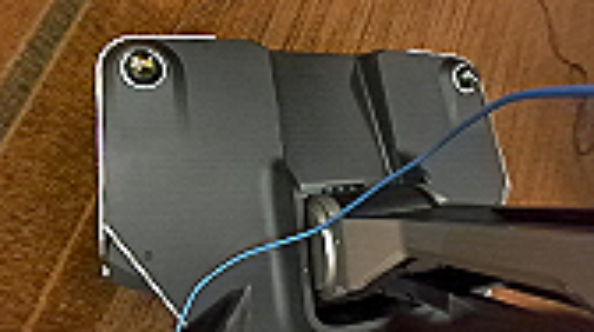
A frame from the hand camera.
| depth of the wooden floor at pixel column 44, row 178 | 601mm |
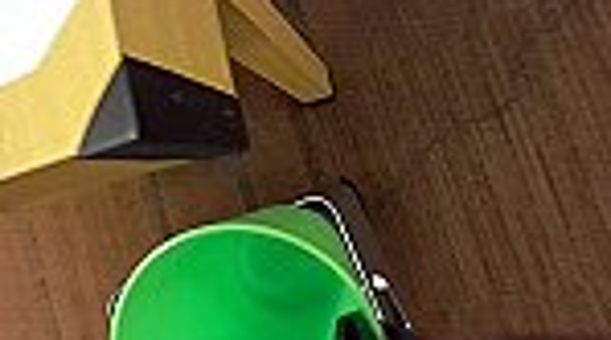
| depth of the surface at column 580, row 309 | 793mm |
